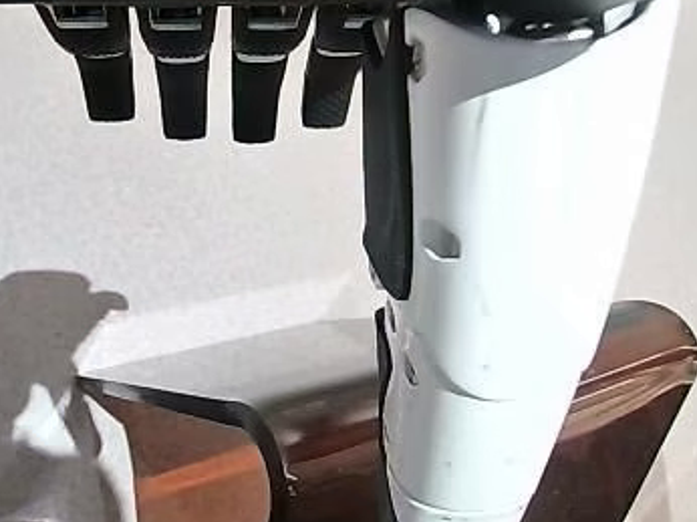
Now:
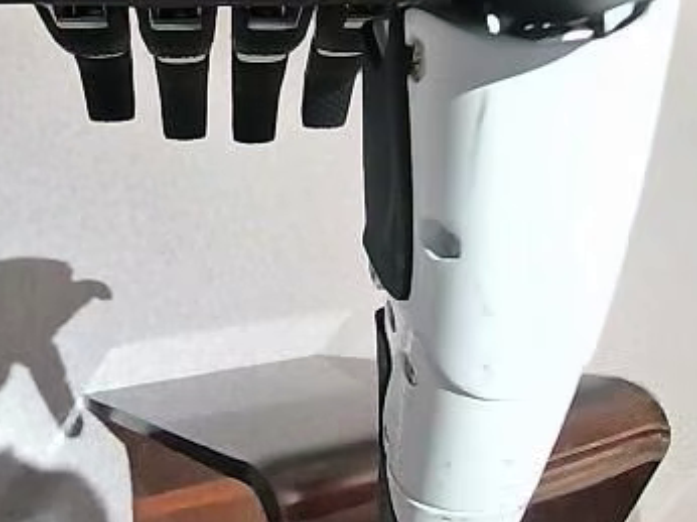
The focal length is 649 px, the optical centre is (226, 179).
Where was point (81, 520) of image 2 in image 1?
[81, 505]
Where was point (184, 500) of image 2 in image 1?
[188, 478]
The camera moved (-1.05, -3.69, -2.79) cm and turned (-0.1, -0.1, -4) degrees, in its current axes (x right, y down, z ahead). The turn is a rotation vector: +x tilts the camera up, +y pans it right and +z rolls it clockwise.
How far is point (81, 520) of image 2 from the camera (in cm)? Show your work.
Match in image 1: (81, 505)
Lens distortion: small
Without the rotation = (81, 505) rotated by (0.1, 0.1, 4) degrees = (60, 493)
Shift in y = 493 − 520 = -27 px
Pixels from centre = 493 − 179 = 314 px
Depth = (focal length × move down − pixels from centre × move ahead) ÷ shift = (649 × (-3.69) − 314 × (-2.79)) ÷ (-27) = (-2394.81 − (-876.06)) ÷ (-27) = -1518.75 ÷ (-27) = 56.2 cm
